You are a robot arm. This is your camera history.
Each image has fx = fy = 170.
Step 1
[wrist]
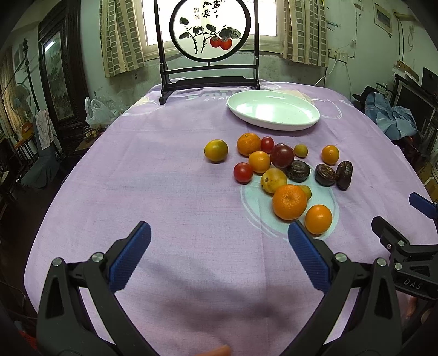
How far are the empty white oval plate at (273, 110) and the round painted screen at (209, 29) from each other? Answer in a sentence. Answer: It comes to 14.0 inches.
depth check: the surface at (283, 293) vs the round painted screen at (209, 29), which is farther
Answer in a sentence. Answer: It's the round painted screen at (209, 29).
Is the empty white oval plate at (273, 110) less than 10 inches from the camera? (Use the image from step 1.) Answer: No.
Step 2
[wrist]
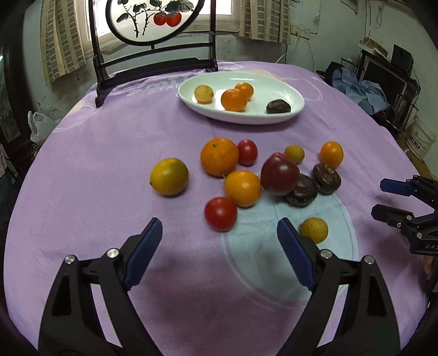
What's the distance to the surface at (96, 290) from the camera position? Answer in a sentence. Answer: It's about 3.8 inches away.
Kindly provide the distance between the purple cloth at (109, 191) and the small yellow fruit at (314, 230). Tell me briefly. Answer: Close to 8.9 inches.
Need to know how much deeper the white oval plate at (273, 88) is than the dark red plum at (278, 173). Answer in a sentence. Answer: That's about 8.5 inches.
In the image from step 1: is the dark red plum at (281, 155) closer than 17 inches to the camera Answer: Yes.
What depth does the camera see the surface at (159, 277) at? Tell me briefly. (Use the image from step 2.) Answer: Approximately 4.6 inches.
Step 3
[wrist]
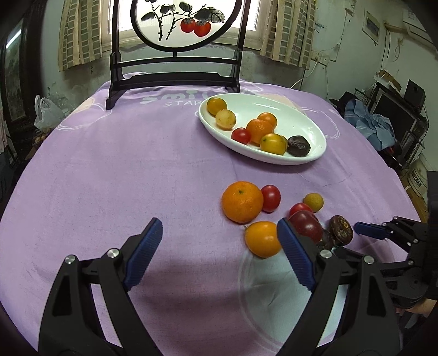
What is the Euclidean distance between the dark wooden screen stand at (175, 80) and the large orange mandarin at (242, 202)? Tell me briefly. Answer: Roughly 15.6 inches in a straight line.
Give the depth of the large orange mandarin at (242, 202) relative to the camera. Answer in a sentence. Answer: I'd estimate 6.3 inches.
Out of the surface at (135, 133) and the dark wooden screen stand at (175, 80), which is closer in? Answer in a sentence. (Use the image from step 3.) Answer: The closer one is the surface at (135, 133).
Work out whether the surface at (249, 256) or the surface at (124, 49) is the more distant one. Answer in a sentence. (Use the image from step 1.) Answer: It's the surface at (124, 49).
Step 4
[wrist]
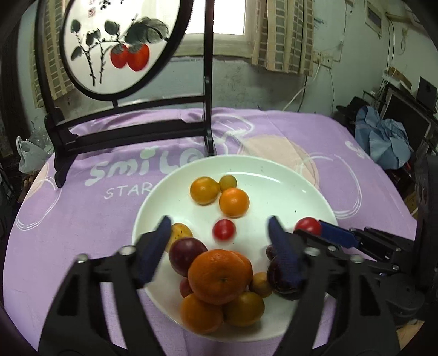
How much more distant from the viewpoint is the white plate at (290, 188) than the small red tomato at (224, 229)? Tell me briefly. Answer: Roughly 2.2 inches.
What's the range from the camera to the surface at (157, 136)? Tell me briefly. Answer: Maybe 11.8 inches.
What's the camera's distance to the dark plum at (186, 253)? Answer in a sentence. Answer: That's 5.1 inches.
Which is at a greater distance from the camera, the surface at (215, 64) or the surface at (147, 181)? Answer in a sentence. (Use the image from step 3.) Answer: The surface at (215, 64) is more distant.
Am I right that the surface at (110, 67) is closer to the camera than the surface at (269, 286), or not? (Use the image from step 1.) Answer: No.
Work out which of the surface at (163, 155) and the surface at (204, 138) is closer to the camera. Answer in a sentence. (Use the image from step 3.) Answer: It's the surface at (163, 155).
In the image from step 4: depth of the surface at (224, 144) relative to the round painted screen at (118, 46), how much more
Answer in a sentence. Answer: I'd say 6.7 inches.
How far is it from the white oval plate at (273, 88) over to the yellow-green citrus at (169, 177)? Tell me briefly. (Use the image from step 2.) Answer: Around 13.5 inches.
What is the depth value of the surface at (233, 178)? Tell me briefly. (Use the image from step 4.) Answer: Estimated at 9.5 inches.
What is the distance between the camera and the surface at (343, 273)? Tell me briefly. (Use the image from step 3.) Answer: Approximately 2.1 inches.
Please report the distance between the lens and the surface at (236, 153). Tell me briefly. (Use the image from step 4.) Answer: 12.5 inches from the camera.
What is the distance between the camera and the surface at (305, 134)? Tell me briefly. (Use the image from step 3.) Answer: About 12.7 inches.
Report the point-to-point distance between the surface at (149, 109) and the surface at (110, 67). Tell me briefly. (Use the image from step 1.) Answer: Around 31.9 inches.
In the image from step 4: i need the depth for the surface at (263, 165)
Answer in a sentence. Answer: It's 10.3 inches away.
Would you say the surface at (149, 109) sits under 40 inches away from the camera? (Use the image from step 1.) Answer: Yes.
